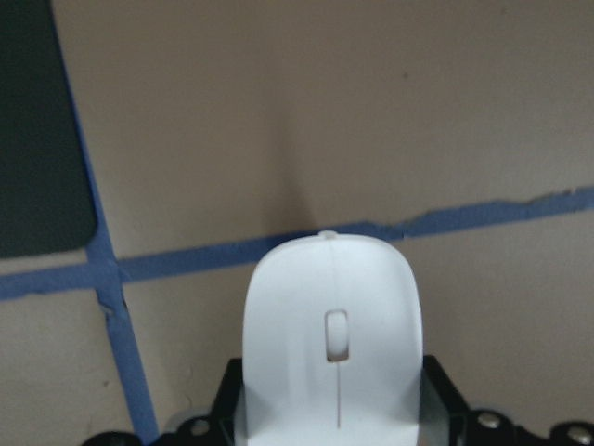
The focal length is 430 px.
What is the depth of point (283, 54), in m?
0.15
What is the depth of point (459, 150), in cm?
16.4
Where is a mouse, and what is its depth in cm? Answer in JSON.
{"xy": [332, 329], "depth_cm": 13.6}
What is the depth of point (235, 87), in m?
0.15
